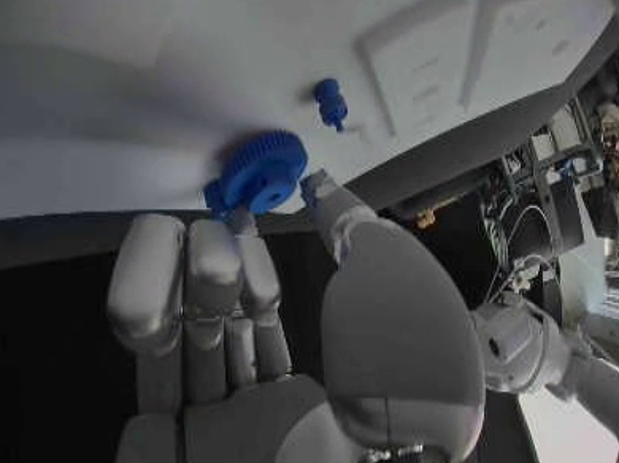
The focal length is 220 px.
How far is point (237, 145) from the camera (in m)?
0.12
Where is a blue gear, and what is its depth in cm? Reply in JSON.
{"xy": [256, 170], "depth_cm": 12.3}
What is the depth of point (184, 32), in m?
0.05
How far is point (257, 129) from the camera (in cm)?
11.0
